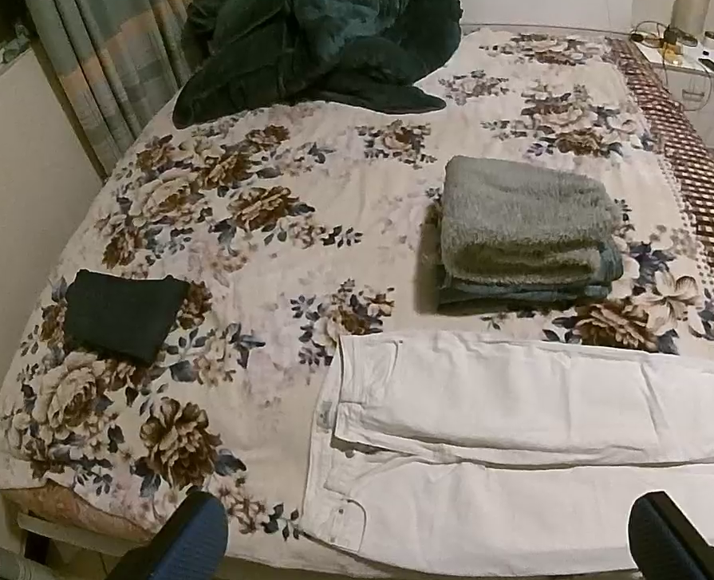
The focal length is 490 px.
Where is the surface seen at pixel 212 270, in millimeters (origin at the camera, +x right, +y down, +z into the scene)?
(-320, -49, 1060)

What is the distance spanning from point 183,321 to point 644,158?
1.167 m

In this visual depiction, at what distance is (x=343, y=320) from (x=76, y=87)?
4.404ft

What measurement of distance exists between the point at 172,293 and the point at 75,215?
0.932m

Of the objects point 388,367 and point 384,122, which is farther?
point 384,122

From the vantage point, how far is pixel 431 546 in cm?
64.2

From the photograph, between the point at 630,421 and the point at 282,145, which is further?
the point at 282,145

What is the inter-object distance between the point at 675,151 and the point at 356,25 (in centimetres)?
101.5

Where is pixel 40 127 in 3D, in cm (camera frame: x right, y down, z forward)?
(-110.6, -58.9, 137.7)

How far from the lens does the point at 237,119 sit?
1.479 metres

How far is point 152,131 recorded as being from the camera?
156.8 centimetres

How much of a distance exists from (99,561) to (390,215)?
1255 mm

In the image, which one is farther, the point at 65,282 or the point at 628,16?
the point at 628,16

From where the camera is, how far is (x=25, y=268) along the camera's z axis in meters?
1.367

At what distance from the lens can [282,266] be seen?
102.4 centimetres

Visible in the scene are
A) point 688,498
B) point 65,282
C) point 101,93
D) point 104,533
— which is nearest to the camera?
point 688,498

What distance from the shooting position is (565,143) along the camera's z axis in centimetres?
115.8

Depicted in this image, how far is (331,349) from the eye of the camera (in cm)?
87.2

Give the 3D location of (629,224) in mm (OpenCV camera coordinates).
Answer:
(576, -156, 934)

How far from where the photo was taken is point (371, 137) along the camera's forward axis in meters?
1.282

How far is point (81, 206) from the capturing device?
162.7 cm

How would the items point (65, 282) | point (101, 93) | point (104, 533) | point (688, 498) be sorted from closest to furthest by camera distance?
point (688, 498), point (104, 533), point (65, 282), point (101, 93)

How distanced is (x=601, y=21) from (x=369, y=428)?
195.5 cm
